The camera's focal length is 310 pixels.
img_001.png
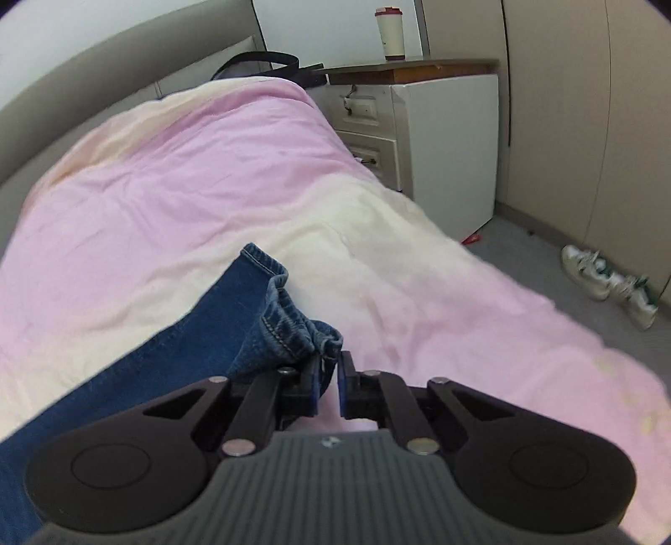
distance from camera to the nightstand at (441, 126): 83.9 cm
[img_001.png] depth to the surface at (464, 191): 108.0 cm
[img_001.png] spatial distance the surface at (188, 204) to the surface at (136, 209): 10.3 cm
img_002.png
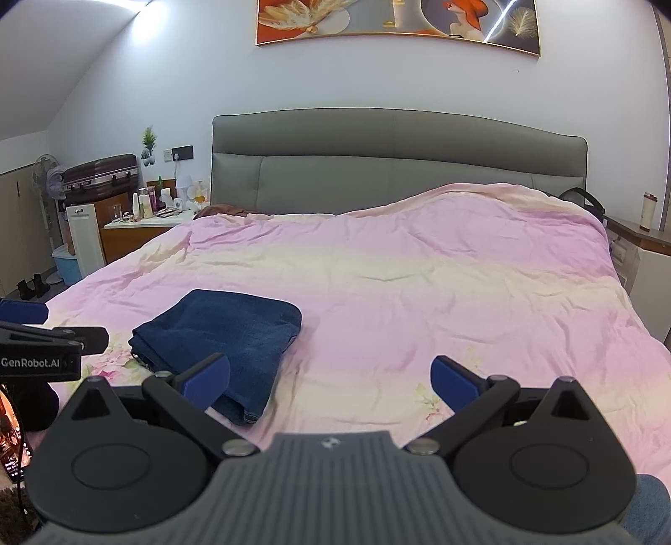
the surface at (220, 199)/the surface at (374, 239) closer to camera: the surface at (374, 239)
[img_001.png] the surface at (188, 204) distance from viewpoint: 39.5 cm
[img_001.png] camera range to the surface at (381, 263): 28.4 cm
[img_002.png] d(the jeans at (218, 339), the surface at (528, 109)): 162.7 cm
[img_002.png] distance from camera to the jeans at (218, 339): 50.2 cm
